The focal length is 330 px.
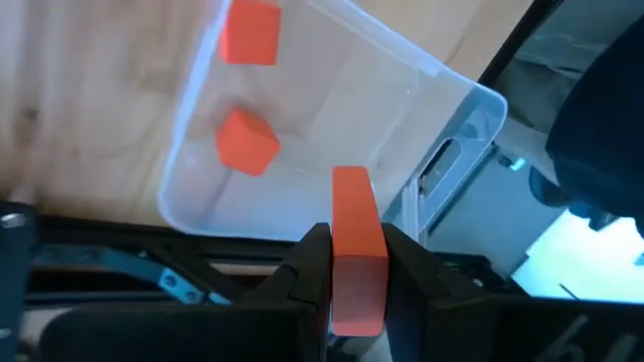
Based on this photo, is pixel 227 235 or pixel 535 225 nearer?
pixel 227 235

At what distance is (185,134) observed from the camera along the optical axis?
0.227 m

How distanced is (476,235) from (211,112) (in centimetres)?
234.0

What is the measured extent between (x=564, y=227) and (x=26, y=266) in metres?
2.920

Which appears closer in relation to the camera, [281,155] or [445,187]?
[281,155]

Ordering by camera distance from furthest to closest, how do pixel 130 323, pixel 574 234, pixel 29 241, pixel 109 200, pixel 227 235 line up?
pixel 574 234 > pixel 227 235 > pixel 109 200 > pixel 29 241 > pixel 130 323

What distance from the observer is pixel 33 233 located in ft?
0.650

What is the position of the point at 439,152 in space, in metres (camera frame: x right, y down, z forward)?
(0.123, -0.034, 0.347)

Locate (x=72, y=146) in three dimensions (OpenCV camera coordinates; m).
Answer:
(-0.158, -0.024, 0.202)

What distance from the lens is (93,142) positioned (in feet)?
0.675

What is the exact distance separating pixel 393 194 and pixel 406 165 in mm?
37

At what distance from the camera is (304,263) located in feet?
0.247

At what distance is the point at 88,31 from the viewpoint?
6.80 inches

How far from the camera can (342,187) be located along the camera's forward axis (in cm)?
11.4

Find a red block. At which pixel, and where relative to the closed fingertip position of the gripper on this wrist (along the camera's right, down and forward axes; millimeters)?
(354, 251), offset (-2, -2, -27)

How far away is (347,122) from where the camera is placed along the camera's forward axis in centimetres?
27.7

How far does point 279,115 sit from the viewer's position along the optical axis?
247 mm

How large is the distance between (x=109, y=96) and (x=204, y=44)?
65mm
